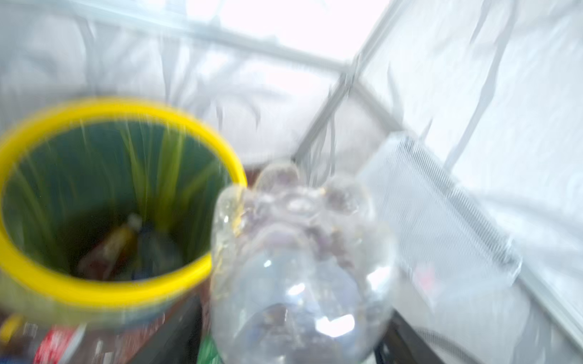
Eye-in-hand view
Does pixel 513,277 appear closer to the camera than the bin located at 53,284 in this picture?
no

Is pixel 207,184 less than 190 mm out from the lens?
no

Please estimate how far pixel 46,215 lies from pixel 560,169. No need to be exact.
about 849 mm

